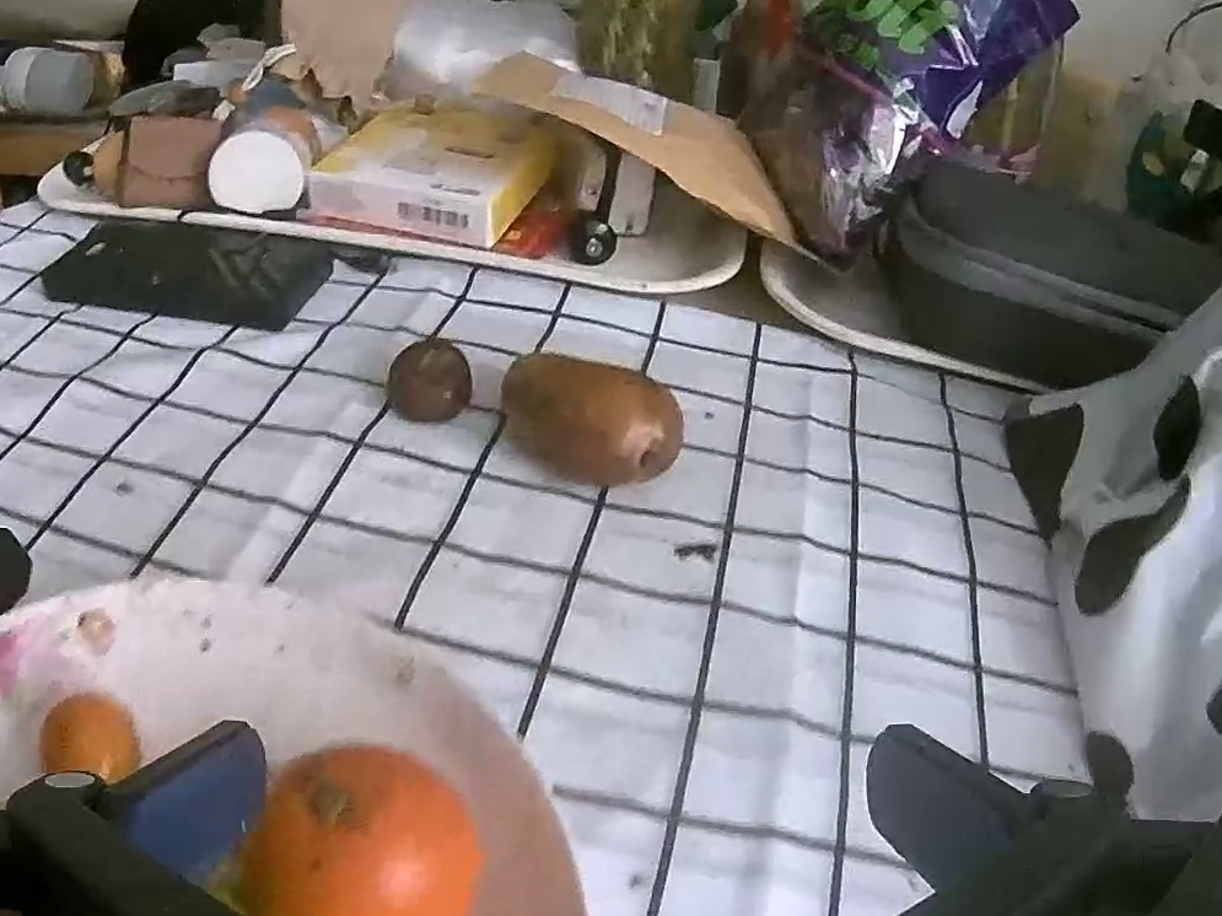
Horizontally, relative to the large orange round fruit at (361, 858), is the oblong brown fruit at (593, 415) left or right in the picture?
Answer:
right
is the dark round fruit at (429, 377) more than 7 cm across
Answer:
no
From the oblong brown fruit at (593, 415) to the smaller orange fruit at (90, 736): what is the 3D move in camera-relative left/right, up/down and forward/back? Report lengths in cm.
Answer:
12.7 left, 8.8 down, 11.5 back
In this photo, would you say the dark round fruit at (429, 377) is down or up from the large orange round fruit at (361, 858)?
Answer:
up
